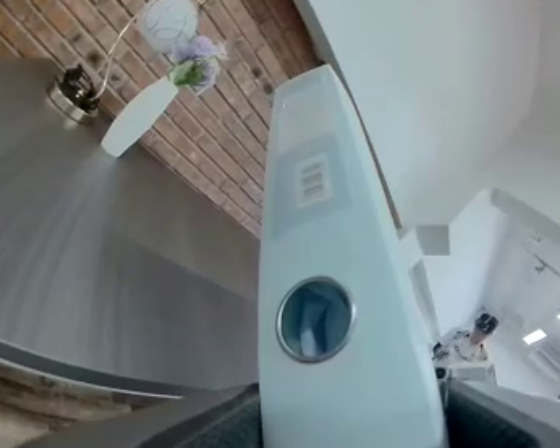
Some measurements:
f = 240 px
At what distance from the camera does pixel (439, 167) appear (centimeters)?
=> 126.2 cm.
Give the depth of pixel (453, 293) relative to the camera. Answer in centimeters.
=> 257.4 cm.
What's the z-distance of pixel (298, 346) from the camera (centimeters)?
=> 7.6 cm.
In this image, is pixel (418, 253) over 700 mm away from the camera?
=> Yes.
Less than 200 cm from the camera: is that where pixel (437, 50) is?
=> Yes.
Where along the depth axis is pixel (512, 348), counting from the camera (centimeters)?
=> 361.4 cm.
